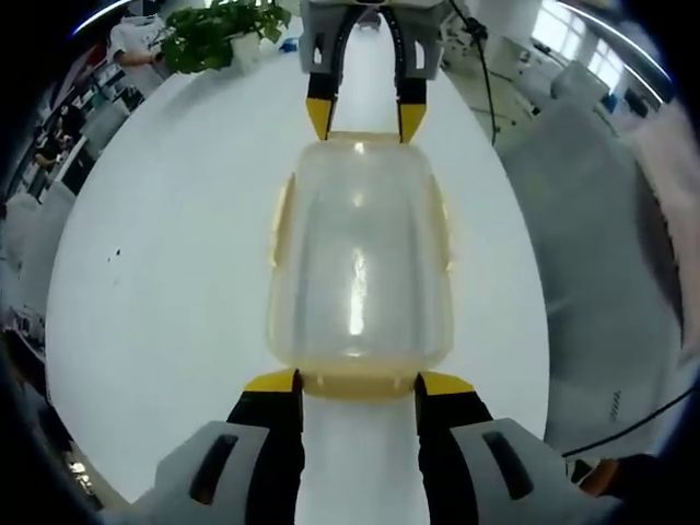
Operator: From the camera's point of view, which is nearer: pixel [489, 292] or pixel [489, 394]?
A) pixel [489, 394]
B) pixel [489, 292]
Robot: A)
Operator: How far from the camera would you say pixel [333, 261] is?
A) 19.2 centimeters
B) 35.1 centimeters
C) 10.5 centimeters
Robot: A)
Operator: How far is pixel [194, 300] to pixel [299, 338]?
A) 12.9 centimeters
B) 7.6 centimeters
C) 4.5 centimeters
Robot: A)
Operator: what depth is pixel [299, 338] at
A) 29.3 centimeters
B) 48.6 centimeters
C) 17.6 centimeters
Robot: C)
Operator: Please report the distance between the lens and pixel [377, 219].
A) 42.9 centimeters
B) 20.1 centimeters
Robot: B)
Operator: the depth at pixel [194, 300]?
A) 19.8 centimeters
B) 34.9 centimeters
Robot: A)
Operator: In the actual world, pixel [333, 261] is how far from pixel [489, 394]?
A) 29.7 centimeters
B) 19.3 centimeters
Robot: B)
Operator: From the camera, how far is pixel [552, 255]?
A) 15.4 centimeters
B) 8.5 centimeters
C) 4.7 centimeters
D) 27.9 centimeters
Robot: D)
